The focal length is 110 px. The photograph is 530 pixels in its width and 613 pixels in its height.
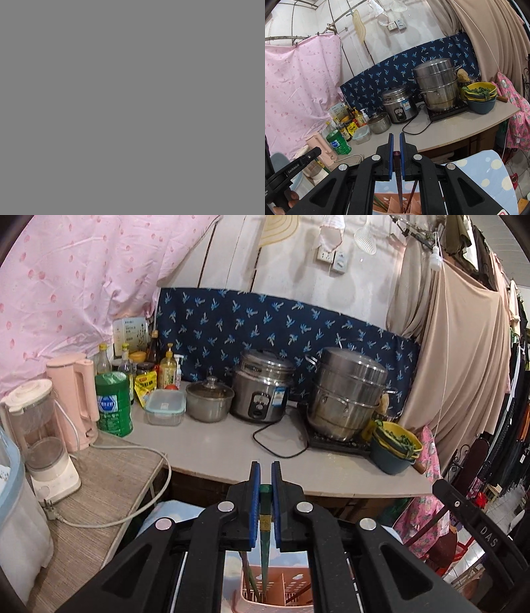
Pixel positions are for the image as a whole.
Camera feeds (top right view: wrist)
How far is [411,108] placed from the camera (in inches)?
31.61

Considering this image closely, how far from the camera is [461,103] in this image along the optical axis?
25.22 inches

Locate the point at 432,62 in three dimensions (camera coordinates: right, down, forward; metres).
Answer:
(0.198, -0.257, 0.554)

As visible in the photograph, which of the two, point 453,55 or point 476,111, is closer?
point 476,111

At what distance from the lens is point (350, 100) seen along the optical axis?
114.0 centimetres

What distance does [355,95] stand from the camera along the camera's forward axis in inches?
44.09

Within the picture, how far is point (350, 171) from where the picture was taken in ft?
0.201

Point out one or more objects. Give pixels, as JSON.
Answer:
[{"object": "light blue dotted cloth", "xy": [488, 168]}, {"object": "dark red chopstick", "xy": [398, 184]}]

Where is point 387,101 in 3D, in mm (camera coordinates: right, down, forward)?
(-72, -46, 794)

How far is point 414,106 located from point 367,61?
69.9cm

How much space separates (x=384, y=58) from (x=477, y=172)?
1.151m

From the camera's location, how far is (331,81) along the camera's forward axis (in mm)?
915

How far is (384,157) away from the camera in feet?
0.259

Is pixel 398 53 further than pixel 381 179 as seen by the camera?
Yes

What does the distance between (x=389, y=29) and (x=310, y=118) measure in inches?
42.61

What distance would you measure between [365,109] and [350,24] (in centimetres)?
106.9

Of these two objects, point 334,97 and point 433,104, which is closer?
point 433,104

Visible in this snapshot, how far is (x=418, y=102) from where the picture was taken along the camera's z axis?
1067mm
